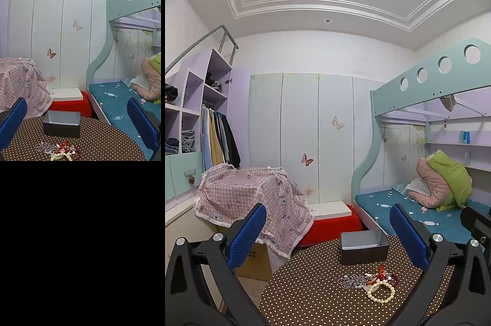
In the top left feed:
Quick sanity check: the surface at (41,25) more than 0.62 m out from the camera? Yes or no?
yes
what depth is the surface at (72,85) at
approx. 1.79 m
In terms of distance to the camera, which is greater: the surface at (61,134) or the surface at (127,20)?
the surface at (127,20)
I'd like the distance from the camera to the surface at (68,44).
approx. 1.60 m
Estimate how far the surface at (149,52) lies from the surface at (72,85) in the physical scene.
approx. 1.39 m
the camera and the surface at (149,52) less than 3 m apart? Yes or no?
yes
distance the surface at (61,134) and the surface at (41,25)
approx. 1.42 m
